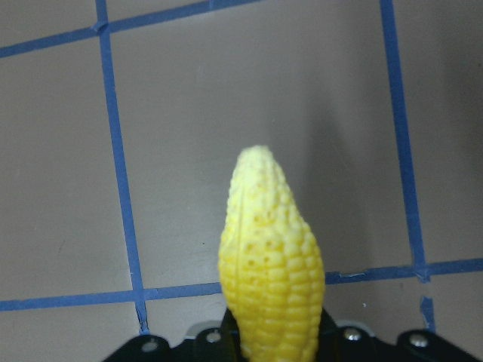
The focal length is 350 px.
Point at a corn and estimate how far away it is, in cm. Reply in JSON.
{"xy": [272, 280], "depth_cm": 12.6}
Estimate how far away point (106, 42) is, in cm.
31.9
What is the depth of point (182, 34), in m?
0.31
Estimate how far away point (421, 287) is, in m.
0.28
